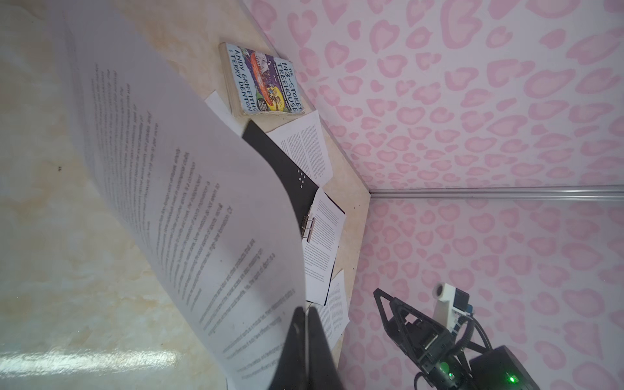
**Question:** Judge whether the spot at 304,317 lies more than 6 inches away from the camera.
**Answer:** no

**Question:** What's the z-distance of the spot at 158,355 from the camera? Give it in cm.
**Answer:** It's about 34.3 centimetres away.

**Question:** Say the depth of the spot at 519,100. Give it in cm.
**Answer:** Close to 50.3 centimetres.

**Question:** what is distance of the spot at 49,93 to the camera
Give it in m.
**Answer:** That's 0.254 metres.

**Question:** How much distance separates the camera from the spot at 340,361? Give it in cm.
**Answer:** About 84.4 centimetres.

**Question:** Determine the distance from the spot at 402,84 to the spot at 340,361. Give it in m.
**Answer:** The distance is about 0.917 metres.

